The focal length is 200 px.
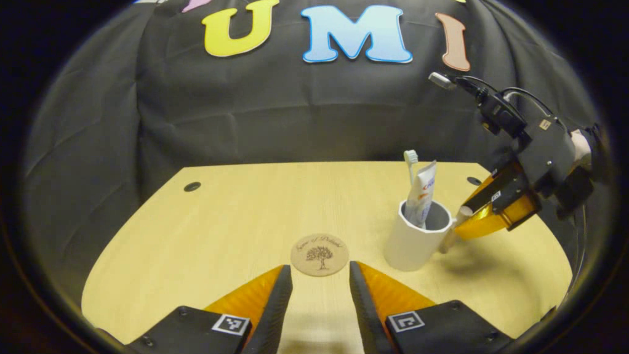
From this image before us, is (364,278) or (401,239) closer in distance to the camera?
(364,278)

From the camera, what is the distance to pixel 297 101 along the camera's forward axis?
684 millimetres

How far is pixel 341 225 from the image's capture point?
0.40 metres

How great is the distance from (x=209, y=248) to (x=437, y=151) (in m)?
0.84

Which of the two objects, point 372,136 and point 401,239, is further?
point 372,136

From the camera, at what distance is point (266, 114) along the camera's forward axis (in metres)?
0.70

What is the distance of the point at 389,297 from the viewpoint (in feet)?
0.28

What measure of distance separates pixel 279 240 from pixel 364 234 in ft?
0.55

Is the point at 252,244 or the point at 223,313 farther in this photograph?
the point at 252,244

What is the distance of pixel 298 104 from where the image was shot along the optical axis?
0.69m

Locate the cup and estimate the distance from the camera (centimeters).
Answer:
(415, 245), 23.5 centimeters

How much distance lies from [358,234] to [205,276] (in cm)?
30.6

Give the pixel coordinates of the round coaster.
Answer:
[320,254]

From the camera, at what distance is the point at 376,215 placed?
0.42 meters

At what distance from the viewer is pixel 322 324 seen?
202mm

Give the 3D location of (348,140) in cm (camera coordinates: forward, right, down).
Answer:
(72.7, 12.6, -15.7)

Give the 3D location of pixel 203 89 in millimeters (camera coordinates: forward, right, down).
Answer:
(660, -467, -425)

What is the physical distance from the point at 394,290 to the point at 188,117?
94.1 centimetres

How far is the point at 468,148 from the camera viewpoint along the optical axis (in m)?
0.65
